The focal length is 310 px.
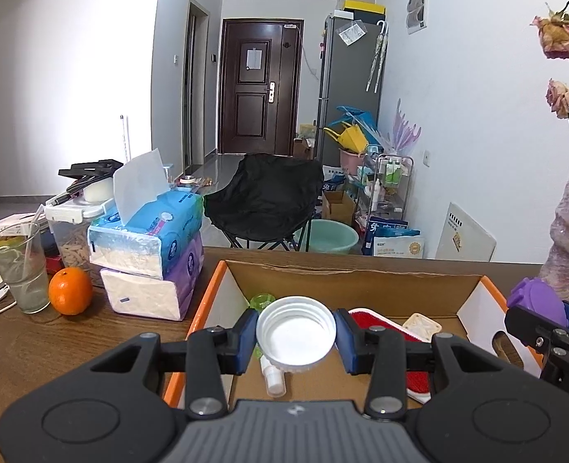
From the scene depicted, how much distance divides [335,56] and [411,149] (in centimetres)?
127.6

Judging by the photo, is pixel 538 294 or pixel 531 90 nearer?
pixel 538 294

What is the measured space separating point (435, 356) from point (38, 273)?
1.470 feet

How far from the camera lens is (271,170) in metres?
1.633

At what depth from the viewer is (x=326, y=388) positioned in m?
0.267

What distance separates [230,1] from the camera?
351.5 cm

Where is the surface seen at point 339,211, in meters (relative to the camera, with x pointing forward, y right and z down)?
(2.176, 0.391, -0.145)

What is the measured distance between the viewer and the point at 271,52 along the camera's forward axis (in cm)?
392.2

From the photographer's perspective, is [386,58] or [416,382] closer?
[416,382]

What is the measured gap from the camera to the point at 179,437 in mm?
48

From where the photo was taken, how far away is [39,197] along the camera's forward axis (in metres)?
2.587

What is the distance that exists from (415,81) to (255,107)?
294.3cm

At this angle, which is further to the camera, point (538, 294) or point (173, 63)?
point (173, 63)

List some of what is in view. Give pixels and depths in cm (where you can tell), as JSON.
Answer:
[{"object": "purple cap", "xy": [540, 297], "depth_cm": 14.3}, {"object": "small white bottle", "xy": [272, 376]}, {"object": "brown wooden tabletop", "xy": [31, 349]}, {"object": "white lid", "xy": [296, 339], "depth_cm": 13.5}, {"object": "straw", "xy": [28, 249]}, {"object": "open cardboard box", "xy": [353, 275], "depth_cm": 33.9}]

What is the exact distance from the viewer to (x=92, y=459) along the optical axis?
1.39 inches

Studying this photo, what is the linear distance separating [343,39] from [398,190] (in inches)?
62.50

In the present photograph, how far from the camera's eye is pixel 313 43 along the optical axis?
380.9cm

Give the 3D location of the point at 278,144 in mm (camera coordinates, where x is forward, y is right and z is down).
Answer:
(4517, -96, -1314)
